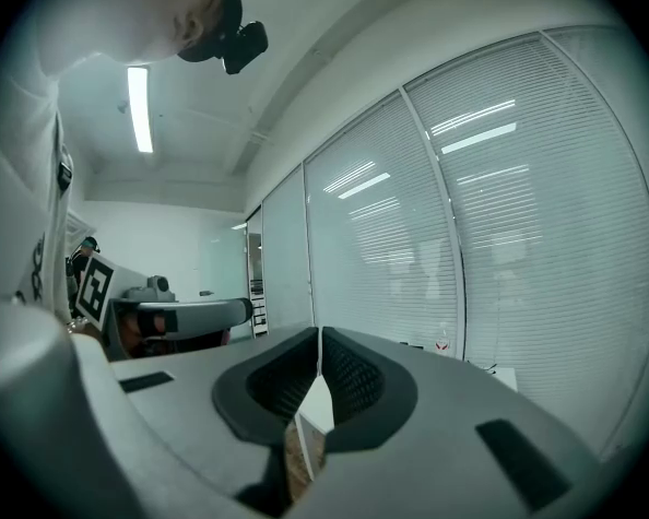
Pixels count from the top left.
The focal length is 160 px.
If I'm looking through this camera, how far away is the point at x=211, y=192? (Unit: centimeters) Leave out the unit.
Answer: 245.7
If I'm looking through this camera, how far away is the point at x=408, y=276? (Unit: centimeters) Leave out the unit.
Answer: 79.4
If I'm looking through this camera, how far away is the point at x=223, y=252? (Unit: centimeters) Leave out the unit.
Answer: 253.5
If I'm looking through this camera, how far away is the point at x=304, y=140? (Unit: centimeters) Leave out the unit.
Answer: 140.1
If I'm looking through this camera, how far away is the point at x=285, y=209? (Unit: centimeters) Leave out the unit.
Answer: 164.2
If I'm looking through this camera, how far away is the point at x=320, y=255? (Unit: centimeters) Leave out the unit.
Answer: 126.8
